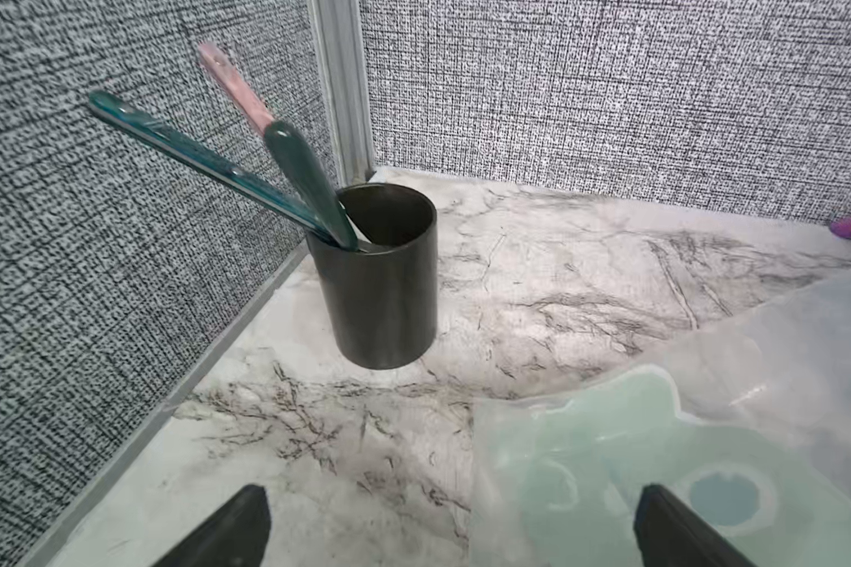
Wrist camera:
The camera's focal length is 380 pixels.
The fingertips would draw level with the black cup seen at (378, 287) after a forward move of 14cm.
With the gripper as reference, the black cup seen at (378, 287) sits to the left.
